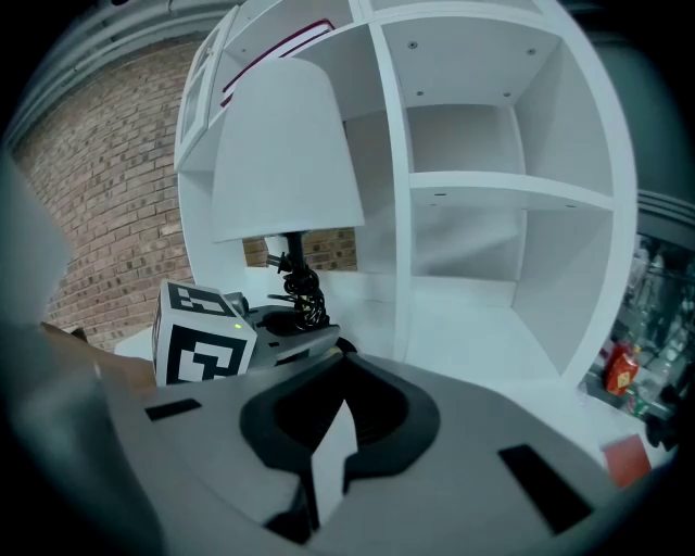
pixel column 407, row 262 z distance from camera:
165 mm
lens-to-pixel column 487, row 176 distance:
107 mm
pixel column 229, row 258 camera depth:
597 mm
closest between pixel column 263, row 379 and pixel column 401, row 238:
pixel column 263, row 379
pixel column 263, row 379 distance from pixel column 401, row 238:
160 mm
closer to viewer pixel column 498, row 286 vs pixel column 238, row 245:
pixel column 498, row 286
